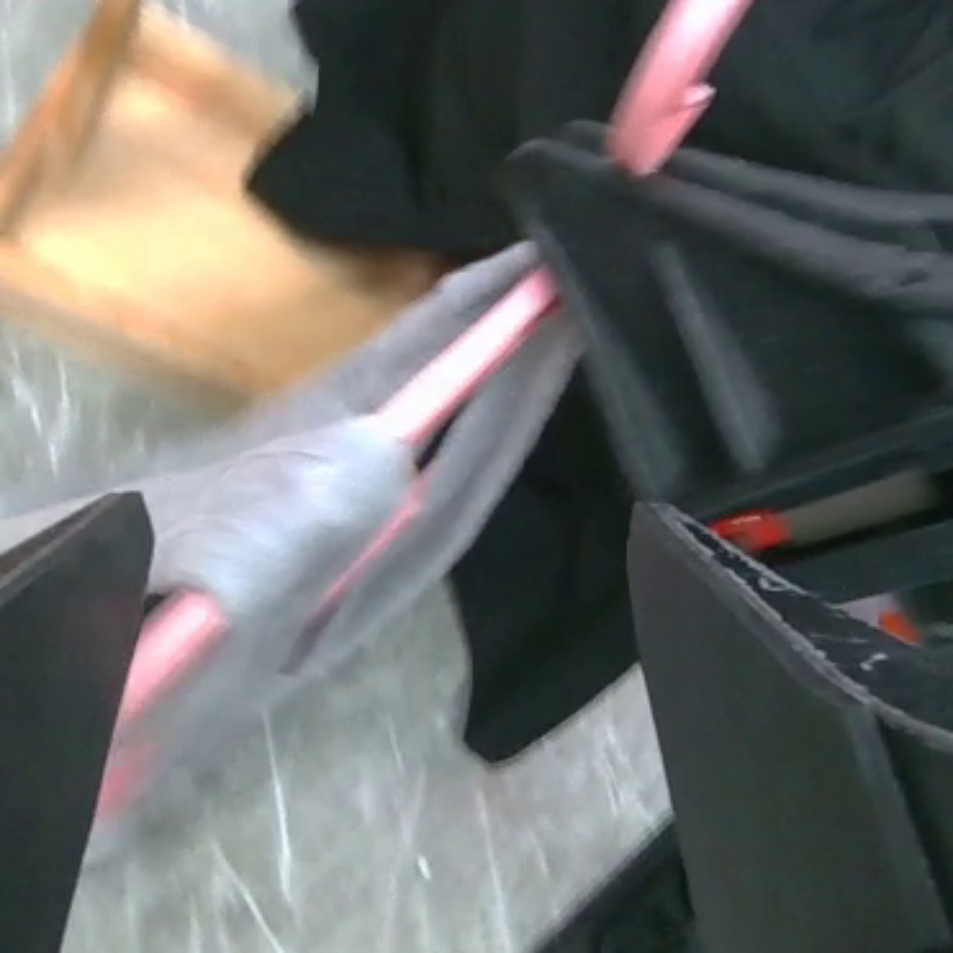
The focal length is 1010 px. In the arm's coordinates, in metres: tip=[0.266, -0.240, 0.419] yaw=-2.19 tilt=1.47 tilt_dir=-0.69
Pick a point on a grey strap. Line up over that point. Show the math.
Grey strap: pixel (283, 512)
Where the gripper would land: (323, 569)
Error right in the picture ≈ -0.010 m
Error up in the picture ≈ 0.007 m
Picture right, in the arm's axes = (cos(yaw), sin(yaw)) = (cos(-2.19), sin(-2.19)) = (-0.580, -0.814)
Picture up, in the arm's axes = (-sin(yaw), cos(yaw)) = (0.814, -0.580)
Move = error right × picture right + error up × picture up = -0.010 × (-0.580, -0.814) + 0.007 × (0.814, -0.580) = (0.011, 0.004) m
Goal = tip + move = (0.266, -0.240) + (0.011, 0.004) = (0.277, -0.236) m
Length of the move = √(0.011² + 0.004²) = 0.012 m
Already lined up (within 0.02 m)? 0.012 < 0.02, so yes
